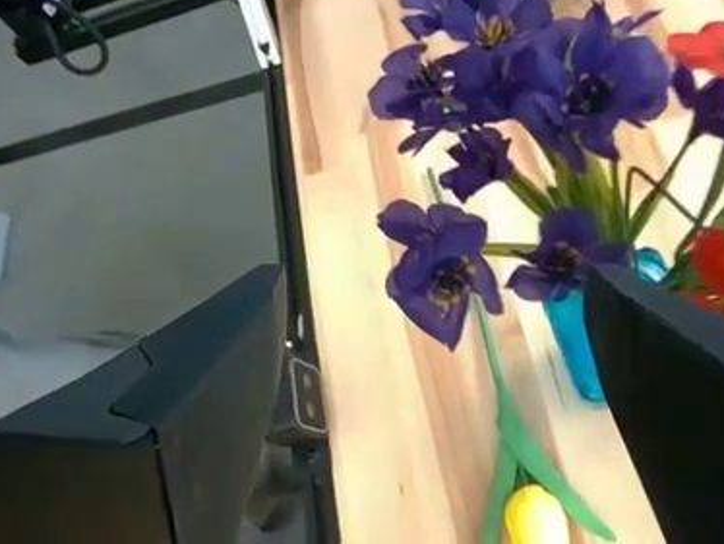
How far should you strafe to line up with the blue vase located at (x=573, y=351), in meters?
0.084 m right
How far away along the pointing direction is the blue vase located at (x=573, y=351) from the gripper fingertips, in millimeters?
180 mm
